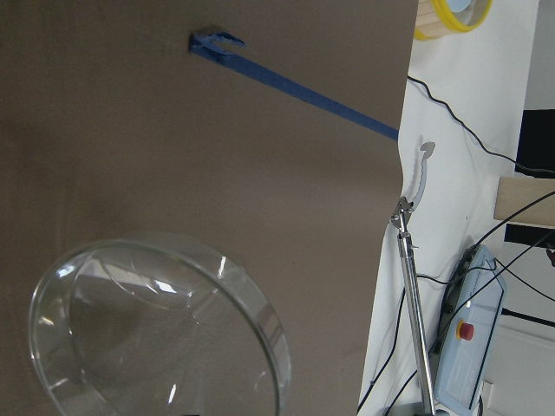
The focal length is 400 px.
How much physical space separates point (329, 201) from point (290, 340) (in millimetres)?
109

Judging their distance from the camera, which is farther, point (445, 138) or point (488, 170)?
point (488, 170)

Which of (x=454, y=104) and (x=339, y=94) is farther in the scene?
(x=454, y=104)

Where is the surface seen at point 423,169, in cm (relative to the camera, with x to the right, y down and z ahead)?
(22.1, -6.1, 60.9)

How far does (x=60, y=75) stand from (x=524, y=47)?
0.98 metres

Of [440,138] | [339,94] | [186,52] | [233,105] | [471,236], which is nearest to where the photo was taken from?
[186,52]

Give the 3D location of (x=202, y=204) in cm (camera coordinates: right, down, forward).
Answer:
(-4.4, -0.3, 23.6)

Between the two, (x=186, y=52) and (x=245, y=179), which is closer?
(x=186, y=52)

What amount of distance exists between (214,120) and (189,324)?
117mm

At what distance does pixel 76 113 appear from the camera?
0.606 ft

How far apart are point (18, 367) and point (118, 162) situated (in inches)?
4.06

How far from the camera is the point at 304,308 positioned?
0.31m

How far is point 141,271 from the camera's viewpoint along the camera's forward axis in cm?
21.2

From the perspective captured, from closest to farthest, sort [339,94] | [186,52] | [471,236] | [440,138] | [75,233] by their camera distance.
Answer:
[75,233] → [186,52] → [339,94] → [440,138] → [471,236]

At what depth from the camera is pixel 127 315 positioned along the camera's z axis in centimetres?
20.8

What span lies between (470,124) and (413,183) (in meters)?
0.22

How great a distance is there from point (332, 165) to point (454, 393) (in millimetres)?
627

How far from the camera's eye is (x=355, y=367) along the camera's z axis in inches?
14.23

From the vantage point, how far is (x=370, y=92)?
0.33 meters

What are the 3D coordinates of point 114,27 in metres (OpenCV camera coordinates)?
(-0.078, -0.087, 0.192)

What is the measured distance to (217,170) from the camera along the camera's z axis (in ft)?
0.79

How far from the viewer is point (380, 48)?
0.34 metres

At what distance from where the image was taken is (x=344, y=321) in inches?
13.53
